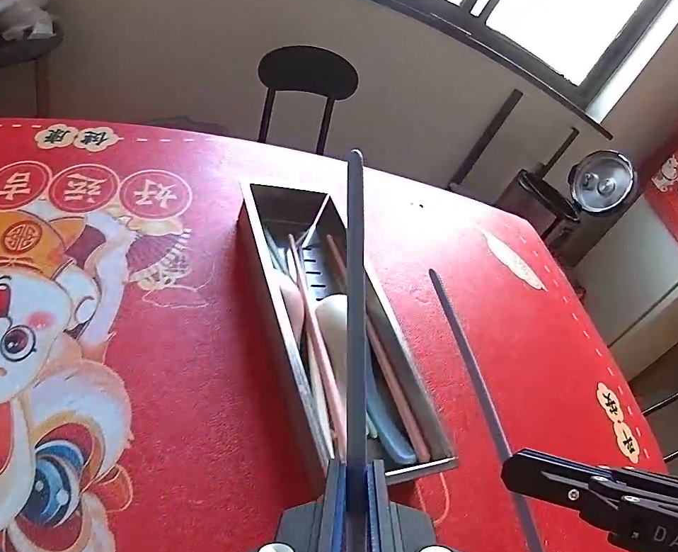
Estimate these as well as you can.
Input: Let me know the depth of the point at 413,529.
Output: Roughly 8.2 centimetres.
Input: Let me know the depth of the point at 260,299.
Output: Roughly 34.1 centimetres.
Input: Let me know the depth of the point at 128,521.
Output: Roughly 19.0 centimetres.
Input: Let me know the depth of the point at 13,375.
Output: Roughly 21.7 centimetres.
